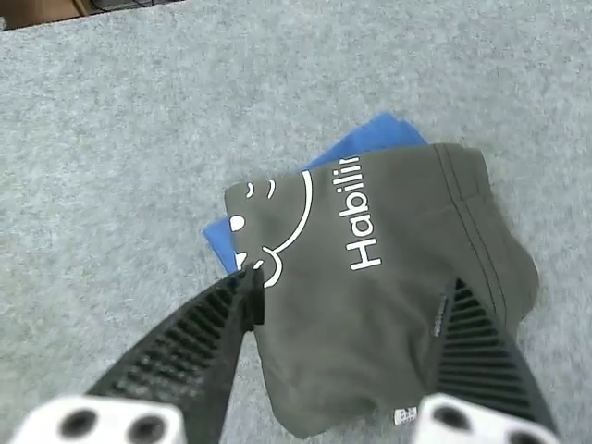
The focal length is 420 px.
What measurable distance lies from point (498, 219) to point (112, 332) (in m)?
0.262

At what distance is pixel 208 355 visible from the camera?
94 millimetres

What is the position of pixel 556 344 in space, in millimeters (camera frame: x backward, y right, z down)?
(-282, 178, 86)

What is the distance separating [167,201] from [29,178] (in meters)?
0.099

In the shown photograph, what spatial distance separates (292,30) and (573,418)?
33.6 cm

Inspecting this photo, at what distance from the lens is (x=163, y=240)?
0.292 meters

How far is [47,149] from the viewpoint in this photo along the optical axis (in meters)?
0.303

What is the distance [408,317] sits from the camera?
0.245 metres

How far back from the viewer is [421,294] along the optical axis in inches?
9.79

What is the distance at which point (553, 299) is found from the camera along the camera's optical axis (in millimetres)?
289

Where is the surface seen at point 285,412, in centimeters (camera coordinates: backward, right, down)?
(-23.4, -0.3, 10.8)

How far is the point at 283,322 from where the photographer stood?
9.62 inches

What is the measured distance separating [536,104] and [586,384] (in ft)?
0.658

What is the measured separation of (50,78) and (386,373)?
31.1 cm

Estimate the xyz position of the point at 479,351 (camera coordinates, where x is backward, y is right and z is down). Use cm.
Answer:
(-9.3, 4.1, 3.0)

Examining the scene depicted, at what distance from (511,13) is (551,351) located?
0.841 feet

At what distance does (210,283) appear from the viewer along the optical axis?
28.6 centimetres

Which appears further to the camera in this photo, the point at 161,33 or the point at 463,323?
the point at 161,33

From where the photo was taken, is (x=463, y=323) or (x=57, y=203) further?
(x=57, y=203)

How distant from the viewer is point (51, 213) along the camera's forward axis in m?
0.294

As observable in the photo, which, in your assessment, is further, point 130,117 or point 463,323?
point 130,117
